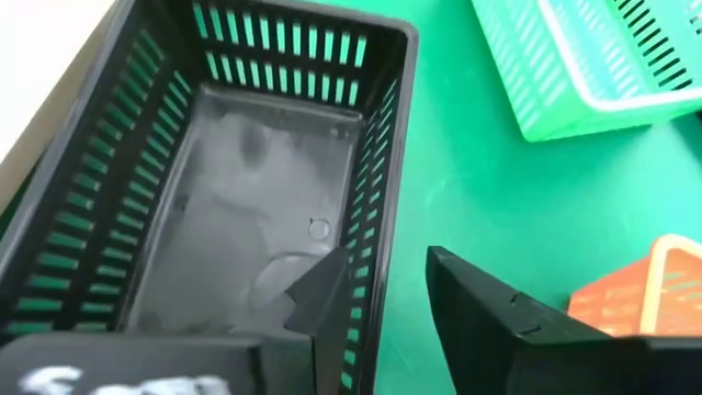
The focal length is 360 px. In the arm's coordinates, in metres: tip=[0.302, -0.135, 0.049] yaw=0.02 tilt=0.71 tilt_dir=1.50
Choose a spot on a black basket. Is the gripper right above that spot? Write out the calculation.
Black basket: at (217, 171)
Spot straight below the gripper: (387, 259)
Offset right in the picture ≈ -0.069 m
Offset up in the picture ≈ 0.048 m
Picture right, in the arm's axes = (cos(yaw), sin(yaw)) = (cos(0.02), sin(0.02)) = (1.000, 0.020)
Picture up, in the arm's axes = (-sin(yaw), cos(yaw)) = (-0.020, 1.000)
Move = offset right × picture right + offset up × picture up = -0.069 × (1.000, 0.020) + 0.048 × (-0.020, 1.000) = (-0.070, 0.047) m
Goal = tip + move = (0.302, -0.135) + (-0.070, 0.047) = (0.232, -0.088) m
Distance to move = √((-0.070)² + 0.047²) = 0.084 m
Lined up (within 0.02 m)? 0.084 ≥ 0.02, so no
